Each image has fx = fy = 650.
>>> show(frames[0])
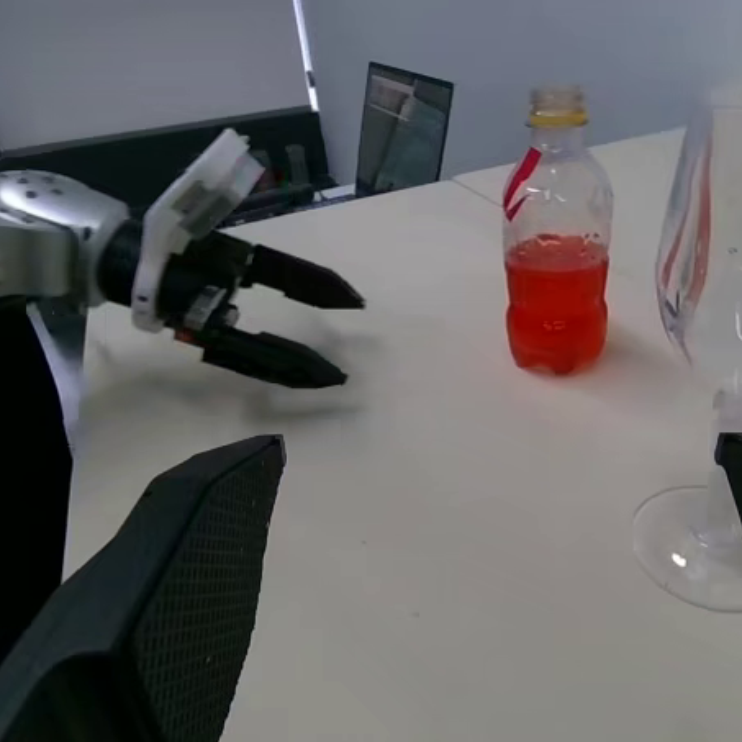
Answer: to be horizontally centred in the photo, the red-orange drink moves left.
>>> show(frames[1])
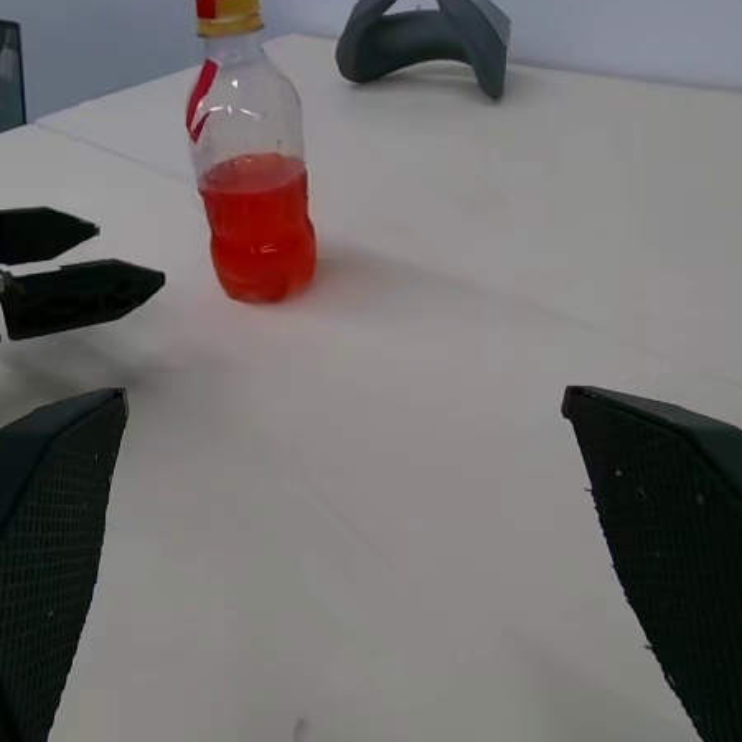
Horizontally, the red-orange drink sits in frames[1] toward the left.
